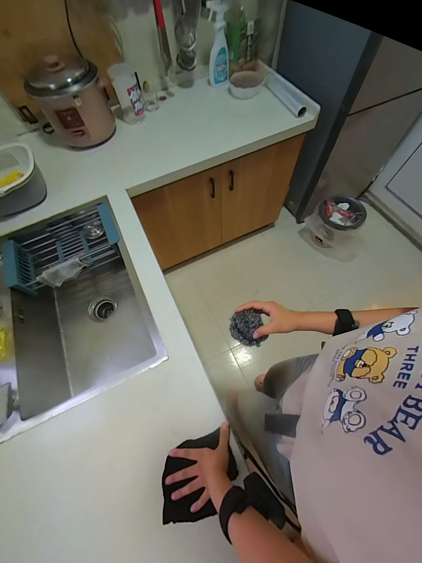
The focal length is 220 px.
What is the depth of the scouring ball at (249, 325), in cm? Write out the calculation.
Opposite edges: (231, 335), (268, 335)
Real size ≈ 7.6 cm
Size in pixels = 268 - 231 = 37 px
Depth = focal length × real size / size in pixels = 220 × 7.6 / 37 = 45.2 cm
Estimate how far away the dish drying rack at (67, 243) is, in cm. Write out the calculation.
Opposite edges: (2, 274), (115, 227)
Real size ≈ 42.1 cm
Size in pixels = √((115 - 2)² + (274 - 227)²) = 122 px
Depth = focal length × real size / size in pixels = 220 × 42.1 / 122 = 75.9 cm
